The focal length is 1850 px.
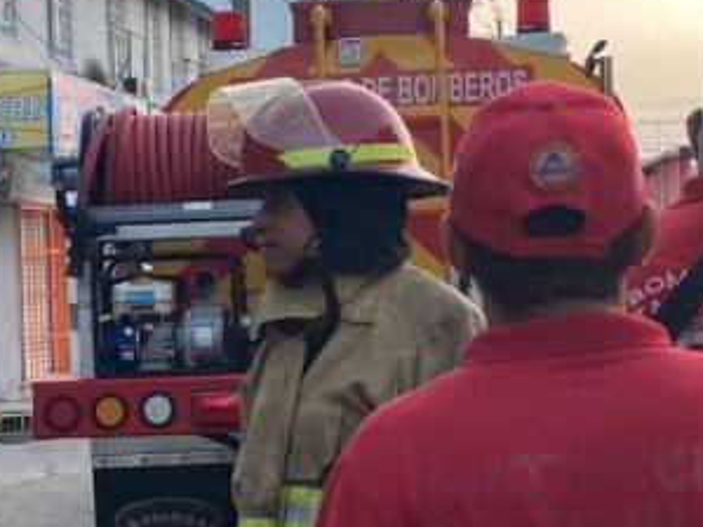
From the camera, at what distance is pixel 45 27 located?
24.2 meters

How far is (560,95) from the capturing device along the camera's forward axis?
7.30 feet

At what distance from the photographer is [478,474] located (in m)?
1.94

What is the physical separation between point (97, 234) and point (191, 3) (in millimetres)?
25910

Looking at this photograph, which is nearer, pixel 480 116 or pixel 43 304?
pixel 480 116

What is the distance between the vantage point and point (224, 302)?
8073 millimetres

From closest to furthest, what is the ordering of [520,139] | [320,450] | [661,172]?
1. [520,139]
2. [320,450]
3. [661,172]

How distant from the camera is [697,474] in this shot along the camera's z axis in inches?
77.3

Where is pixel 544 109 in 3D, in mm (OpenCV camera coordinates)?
(223, -179, 2173)

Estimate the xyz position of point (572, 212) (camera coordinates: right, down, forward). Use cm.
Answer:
(25, -6, 213)

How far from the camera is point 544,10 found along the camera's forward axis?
1009cm

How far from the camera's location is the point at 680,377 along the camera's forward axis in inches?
79.8

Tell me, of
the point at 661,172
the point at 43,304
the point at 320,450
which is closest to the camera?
the point at 320,450

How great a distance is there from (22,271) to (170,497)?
1531cm

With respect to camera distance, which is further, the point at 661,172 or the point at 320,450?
the point at 661,172

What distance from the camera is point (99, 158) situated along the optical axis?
7.73 meters

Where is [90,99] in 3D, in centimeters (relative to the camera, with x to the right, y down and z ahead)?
(-322, -202, 2272)

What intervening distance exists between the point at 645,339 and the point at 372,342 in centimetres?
130

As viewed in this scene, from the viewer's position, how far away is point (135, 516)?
7553 mm

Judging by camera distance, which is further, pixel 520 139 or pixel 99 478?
pixel 99 478

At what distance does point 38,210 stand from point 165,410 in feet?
53.6

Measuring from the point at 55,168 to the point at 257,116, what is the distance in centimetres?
445

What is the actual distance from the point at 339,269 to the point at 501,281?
52.0 inches
